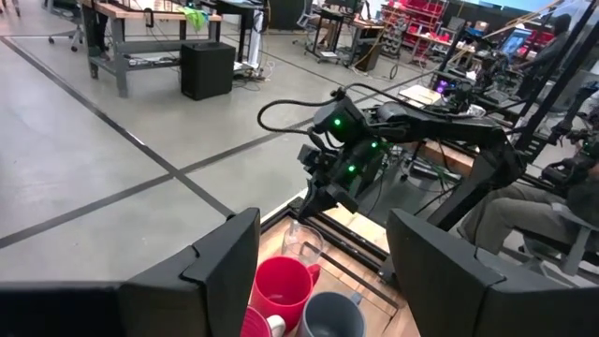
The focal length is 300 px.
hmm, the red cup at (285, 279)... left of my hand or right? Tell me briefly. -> left
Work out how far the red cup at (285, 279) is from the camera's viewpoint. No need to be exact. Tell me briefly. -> Approximately 48 centimeters.
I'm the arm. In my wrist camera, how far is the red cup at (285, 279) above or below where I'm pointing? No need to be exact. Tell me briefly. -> Looks like 27 centimeters down.
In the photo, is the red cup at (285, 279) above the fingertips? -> No.
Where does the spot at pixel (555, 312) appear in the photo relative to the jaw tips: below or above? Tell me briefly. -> The spot at pixel (555, 312) appears below the jaw tips in the photo.
